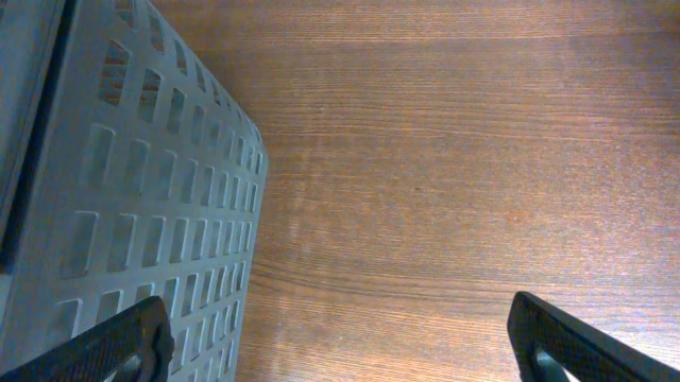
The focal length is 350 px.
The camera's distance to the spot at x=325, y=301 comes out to 35.1 centimeters.
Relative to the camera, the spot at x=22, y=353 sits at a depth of 11.9 centimeters.
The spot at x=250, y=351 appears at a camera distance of 35.9 centimeters.
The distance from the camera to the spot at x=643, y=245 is 30.4 centimeters.
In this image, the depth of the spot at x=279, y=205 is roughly 37.5 centimeters.
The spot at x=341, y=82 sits 38.2 centimeters from the camera.
